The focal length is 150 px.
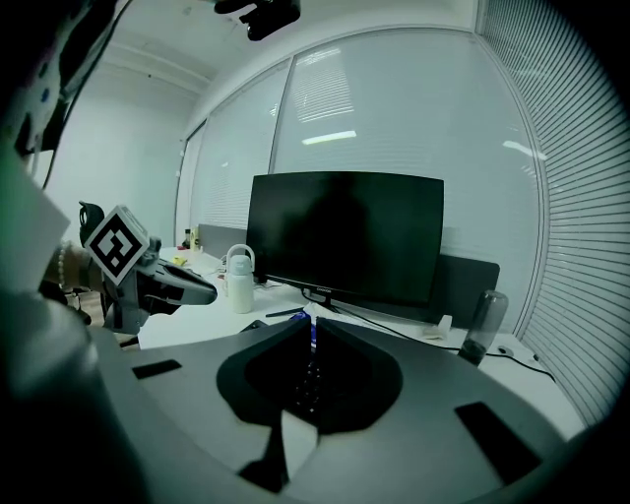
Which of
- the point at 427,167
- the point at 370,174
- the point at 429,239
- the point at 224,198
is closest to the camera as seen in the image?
the point at 429,239

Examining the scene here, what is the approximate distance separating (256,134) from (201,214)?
3.098 feet

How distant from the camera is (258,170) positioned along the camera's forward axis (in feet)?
2.654

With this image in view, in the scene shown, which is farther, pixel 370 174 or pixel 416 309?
pixel 416 309

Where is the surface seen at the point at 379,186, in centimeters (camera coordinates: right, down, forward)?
(17.3, -16.6, 37.4)

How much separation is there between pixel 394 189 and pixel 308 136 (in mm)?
543

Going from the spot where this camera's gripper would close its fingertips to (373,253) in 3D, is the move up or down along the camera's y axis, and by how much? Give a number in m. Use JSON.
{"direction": "up", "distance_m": 0.035}

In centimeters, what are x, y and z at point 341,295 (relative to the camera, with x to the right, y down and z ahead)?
(7.2, 14.2, 41.6)

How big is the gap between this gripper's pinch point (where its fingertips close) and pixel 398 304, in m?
0.368

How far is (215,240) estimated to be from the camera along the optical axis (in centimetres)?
98.2

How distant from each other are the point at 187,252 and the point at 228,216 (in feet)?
1.832

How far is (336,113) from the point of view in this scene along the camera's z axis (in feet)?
1.846

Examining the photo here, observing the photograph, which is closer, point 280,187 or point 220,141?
point 280,187

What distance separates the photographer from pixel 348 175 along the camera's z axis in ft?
1.303

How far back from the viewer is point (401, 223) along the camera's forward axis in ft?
1.187

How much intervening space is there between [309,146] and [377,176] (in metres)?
0.445

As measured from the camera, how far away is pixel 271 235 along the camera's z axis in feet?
1.559

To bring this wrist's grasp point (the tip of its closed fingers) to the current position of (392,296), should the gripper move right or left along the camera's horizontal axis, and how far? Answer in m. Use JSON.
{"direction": "right", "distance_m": 0.217}

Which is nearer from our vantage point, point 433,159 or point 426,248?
point 426,248

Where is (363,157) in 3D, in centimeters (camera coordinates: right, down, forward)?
(19.1, -36.1, 52.9)

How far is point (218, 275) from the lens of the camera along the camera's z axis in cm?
69.5

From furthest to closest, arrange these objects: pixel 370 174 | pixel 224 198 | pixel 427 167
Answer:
pixel 224 198
pixel 427 167
pixel 370 174

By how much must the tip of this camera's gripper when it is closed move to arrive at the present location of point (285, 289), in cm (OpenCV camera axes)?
(-12.8, 13.9, 53.2)

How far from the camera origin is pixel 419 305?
350 mm

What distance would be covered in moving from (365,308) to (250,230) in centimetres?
50.9

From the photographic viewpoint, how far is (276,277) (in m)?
0.475

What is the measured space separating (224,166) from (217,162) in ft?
0.632
